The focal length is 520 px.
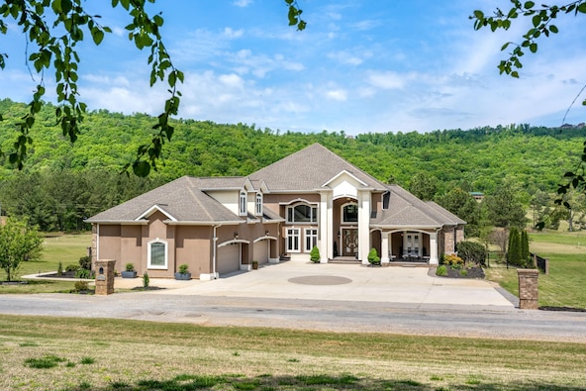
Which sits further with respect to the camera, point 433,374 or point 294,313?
point 294,313

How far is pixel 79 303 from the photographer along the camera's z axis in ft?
66.8

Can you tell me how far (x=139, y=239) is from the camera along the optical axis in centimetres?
3004

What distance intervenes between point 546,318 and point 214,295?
43.6 ft

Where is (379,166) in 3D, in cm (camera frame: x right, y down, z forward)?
(1230, -408, 7433)

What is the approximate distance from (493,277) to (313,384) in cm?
2700

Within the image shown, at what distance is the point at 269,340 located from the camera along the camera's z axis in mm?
13837

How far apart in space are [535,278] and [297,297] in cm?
958

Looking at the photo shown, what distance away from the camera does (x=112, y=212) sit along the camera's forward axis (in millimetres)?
31315

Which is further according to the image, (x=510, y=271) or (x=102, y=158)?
(x=102, y=158)

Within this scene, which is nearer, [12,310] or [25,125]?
[25,125]

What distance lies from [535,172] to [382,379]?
7423 centimetres

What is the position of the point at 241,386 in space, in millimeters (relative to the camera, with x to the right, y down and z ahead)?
(-729, 2678, 7308)

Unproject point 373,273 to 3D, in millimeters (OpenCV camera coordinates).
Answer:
(5105, 4953, 33123)

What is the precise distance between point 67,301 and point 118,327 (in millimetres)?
6510

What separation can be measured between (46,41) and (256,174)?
3970 centimetres

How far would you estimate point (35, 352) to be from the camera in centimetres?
952

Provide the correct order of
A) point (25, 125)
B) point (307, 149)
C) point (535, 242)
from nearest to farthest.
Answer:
point (25, 125)
point (307, 149)
point (535, 242)

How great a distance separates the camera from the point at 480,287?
2674cm

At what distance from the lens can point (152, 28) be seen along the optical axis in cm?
419

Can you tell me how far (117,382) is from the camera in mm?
7409

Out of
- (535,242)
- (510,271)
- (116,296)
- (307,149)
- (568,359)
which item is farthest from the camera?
(535,242)

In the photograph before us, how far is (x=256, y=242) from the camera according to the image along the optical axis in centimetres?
3635
